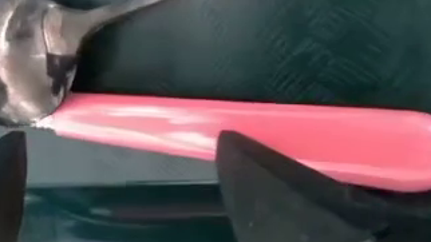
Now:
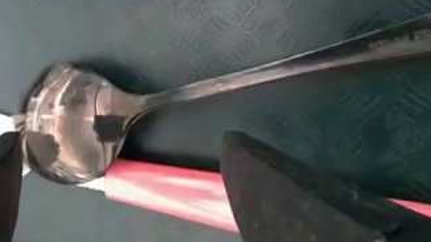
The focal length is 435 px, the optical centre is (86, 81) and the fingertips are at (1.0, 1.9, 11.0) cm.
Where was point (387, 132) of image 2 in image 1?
[307, 18]
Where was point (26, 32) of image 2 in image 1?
out of view
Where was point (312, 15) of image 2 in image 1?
out of view
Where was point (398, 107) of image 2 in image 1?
out of view
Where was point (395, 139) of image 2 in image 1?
[313, 25]
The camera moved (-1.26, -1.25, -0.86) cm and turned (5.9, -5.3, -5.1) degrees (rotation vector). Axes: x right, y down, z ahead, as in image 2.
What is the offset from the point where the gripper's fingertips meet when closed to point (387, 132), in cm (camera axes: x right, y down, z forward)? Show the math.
Same point in image 1: (307, 18)
Lens distortion: small
Corrected for the turn = (307, 18) rotated by (-5.9, 5.3, 5.1) degrees = (361, 84)
Parallax in y = 84 − 132 = -48 px
Pixels from centre = 84 − 81 = 3 px
Depth = (focal length × move down − pixels from centre × move ahead) / parallax = (435 × (-1.25) − 3 × (-0.86)) / (-48) = (-543.75 − (-2.58)) / (-48) = -541.17 / (-48) = 11.3 cm
Right of the camera = (x − centre x) × depth / focal length = (387 − 86) × 11.3 / 435 = 7.8 cm
Down from the camera = (y − centre y) × depth / focal length = (132 − 81) × 11.3 / 435 = 1.3 cm
From the fingertips = (right, down, depth) − fingertips = (7.8, 1.3, 11.3) − (1.0, 1.9, 11.0) = (6.8, -0.6, 0.3) cm
Between the fingers? no
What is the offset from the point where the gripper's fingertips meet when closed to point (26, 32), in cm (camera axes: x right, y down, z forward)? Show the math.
Same point in image 1: out of view, so can't triangulate
Depth ≈ 16.1 cm
Right of the camera = (x − centre x) × depth / focal length = (26 − 86) × 16.1 / 435 = -2.2 cm
Down from the camera = (y − centre y) × depth / focal length = (32 − 81) × 16.1 / 435 = -1.8 cm
From the fingertips = (right, down, depth) − fingertips = (-2.2, -1.8, 16.1) − (1.0, 1.9, 11.0) = (-3.2, -3.7, 5.1) cm
Between the fingers? no
